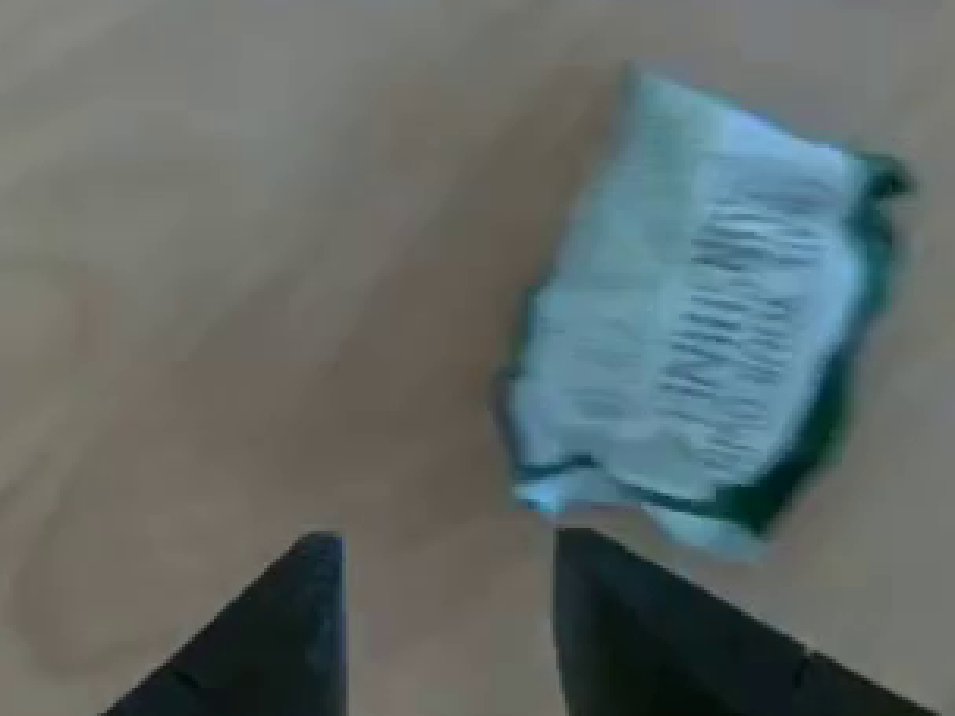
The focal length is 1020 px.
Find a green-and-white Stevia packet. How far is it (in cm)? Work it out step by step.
Location: (705, 306)
Opposite edges: (638, 504), (768, 123)
Size in pixels = sqrt((768 - 638)^2 + (504 - 123)^2) = 403 px
True size ≈ 4.2 cm
Depth = focal length * true size / size in pixels = 1020 * 4.2 / 403 = 10.6 cm
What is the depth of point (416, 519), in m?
0.120
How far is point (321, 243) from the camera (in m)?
0.113
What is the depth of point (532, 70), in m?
0.107
